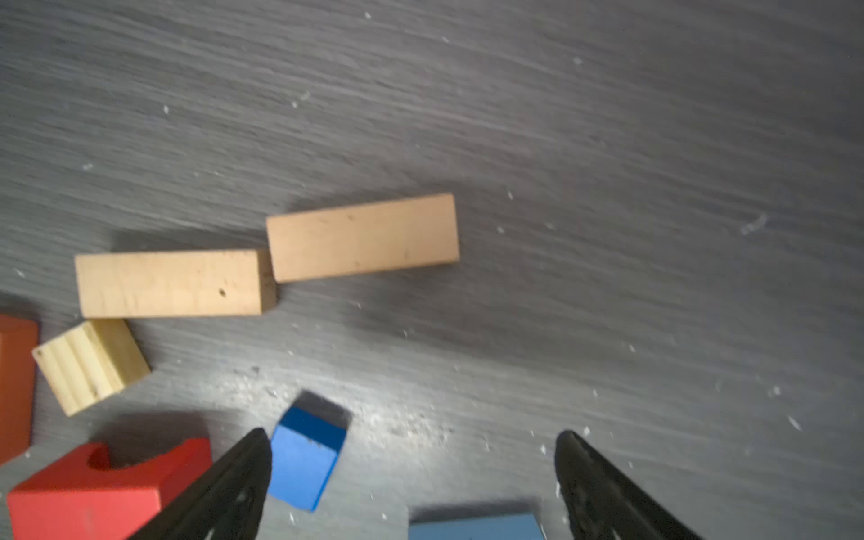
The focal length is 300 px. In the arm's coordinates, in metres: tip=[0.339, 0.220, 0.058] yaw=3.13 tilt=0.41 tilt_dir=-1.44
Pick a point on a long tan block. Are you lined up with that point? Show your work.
Long tan block: pixel (391, 235)
Spot straight below the gripper: (420, 382)
Error right in the picture ≈ -0.010 m
Error up in the picture ≈ 0.062 m
Picture right, in the arm's axes = (cos(yaw), sin(yaw)) = (cos(3.13), sin(3.13)) = (-1.000, 0.012)
Picture up, in the arm's axes = (-sin(yaw), cos(yaw)) = (-0.012, -1.000)
Move = error right × picture right + error up × picture up = -0.010 × (-1.000, 0.012) + 0.062 × (-0.012, -1.000) = (0.009, -0.062) m
Goal = tip + move = (0.339, 0.220) + (0.009, -0.062) = (0.348, 0.158) m
Length of the move = √(0.009² + (-0.062)²) = 0.063 m
Lined up (within 0.02 m)? 0.063 ≥ 0.02, so no
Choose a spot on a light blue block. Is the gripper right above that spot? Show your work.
Light blue block: pixel (307, 439)
Spot straight below the gripper: (420, 382)
Error right in the picture ≈ -0.047 m
Error up in the picture ≈ -0.018 m
Picture right, in the arm's axes = (cos(yaw), sin(yaw)) = (cos(3.13), sin(3.13)) = (-1.000, 0.012)
Picture up, in the arm's axes = (-sin(yaw), cos(yaw)) = (-0.012, -1.000)
Move = error right × picture right + error up × picture up = -0.047 × (-1.000, 0.012) + (-0.018) × (-0.012, -1.000) = (0.047, 0.017) m
Goal = tip + move = (0.339, 0.220) + (0.047, 0.017) = (0.386, 0.237) m
Length of the move = √(0.047² + 0.017²) = 0.050 m
Lined up (within 0.02 m)? 0.050 ≥ 0.02, so no
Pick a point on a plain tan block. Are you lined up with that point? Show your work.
Plain tan block: pixel (91, 361)
Spot straight below the gripper: (420, 382)
Error right in the picture ≈ -0.141 m
Error up in the picture ≈ 0.013 m
Picture right, in the arm's axes = (cos(yaw), sin(yaw)) = (cos(3.13), sin(3.13)) = (-1.000, 0.012)
Picture up, in the arm's axes = (-sin(yaw), cos(yaw)) = (-0.012, -1.000)
Move = error right × picture right + error up × picture up = -0.141 × (-1.000, 0.012) + 0.013 × (-0.012, -1.000) = (0.141, -0.015) m
Goal = tip + move = (0.339, 0.220) + (0.141, -0.015) = (0.480, 0.205) m
Length of the move = √(0.141² + (-0.015)²) = 0.142 m
Lined up (within 0.02 m)? 0.142 ≥ 0.02, so no
